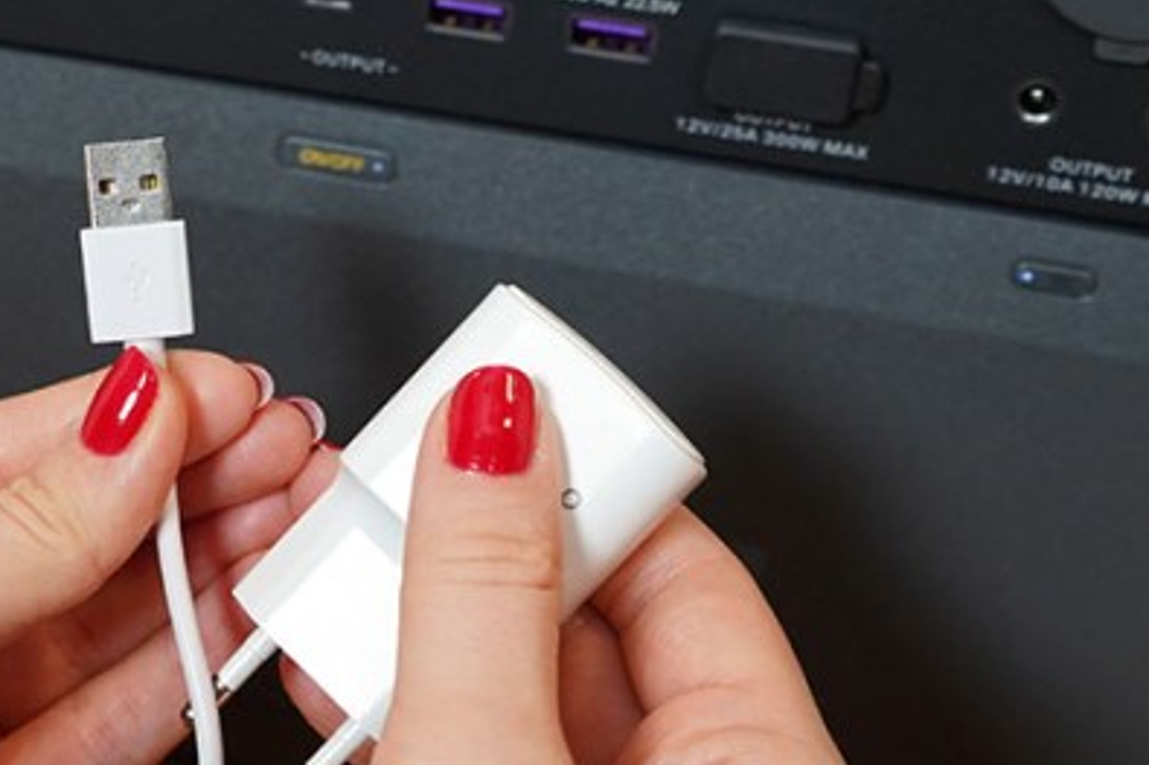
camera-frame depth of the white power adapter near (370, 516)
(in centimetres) 60.3 centimetres.
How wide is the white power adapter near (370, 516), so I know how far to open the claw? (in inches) 1.5 inches.
